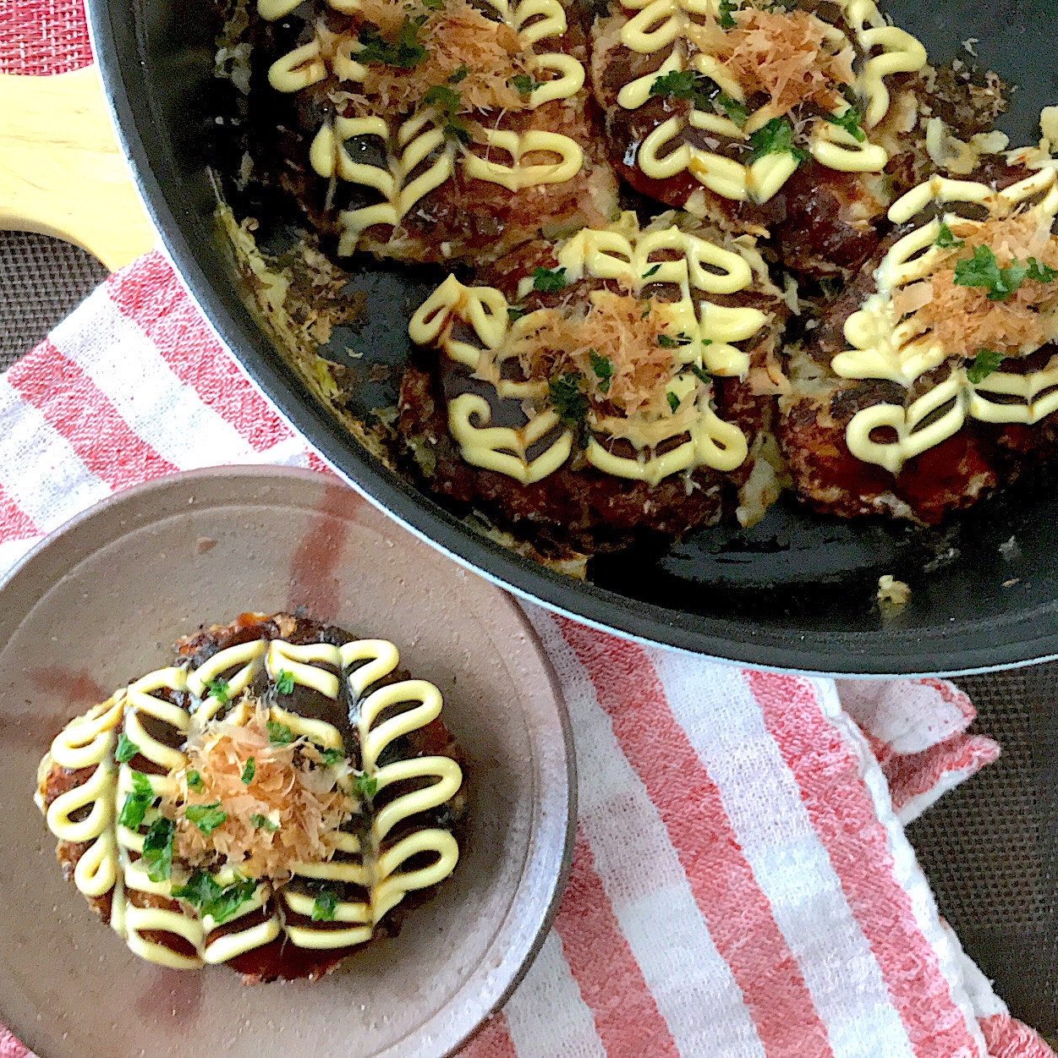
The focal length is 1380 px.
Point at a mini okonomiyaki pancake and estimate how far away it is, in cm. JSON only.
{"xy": [257, 800], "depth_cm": 29.9}
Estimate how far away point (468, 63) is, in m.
0.325
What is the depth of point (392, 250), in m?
0.335
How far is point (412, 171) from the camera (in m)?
0.328
